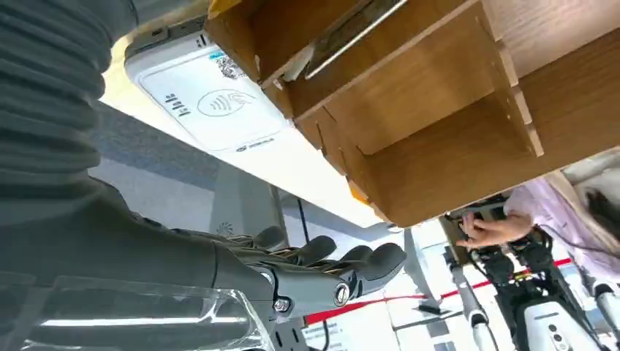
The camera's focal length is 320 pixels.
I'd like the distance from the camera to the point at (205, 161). 165.2 cm.
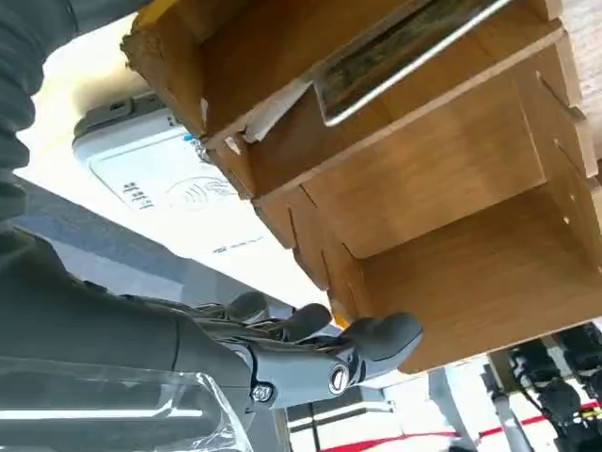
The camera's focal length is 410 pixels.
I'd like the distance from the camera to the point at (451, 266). 20.3 cm.
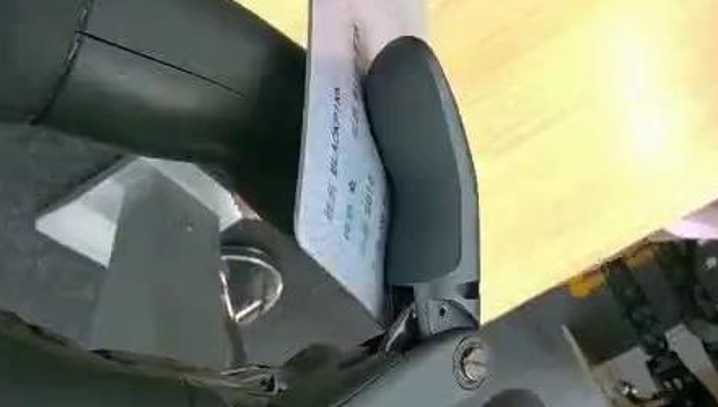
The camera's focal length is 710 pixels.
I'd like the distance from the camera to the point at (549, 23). 39.4 cm.
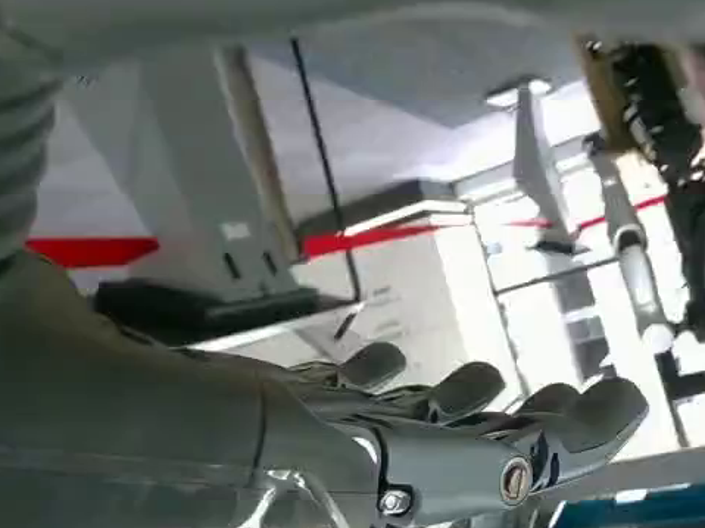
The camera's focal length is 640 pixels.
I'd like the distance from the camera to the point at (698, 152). 157.2 cm.
